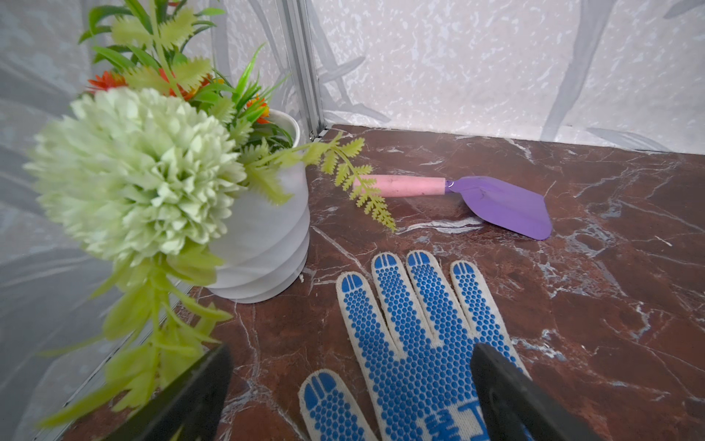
The TCP must translate sideways to align with the dotted glove, by 4.5 cm to the right.
The distance from the fingertips to the pink handle is 20.2 cm.
The gripper's remaining advance to be level with the dotted glove is 5.8 cm.
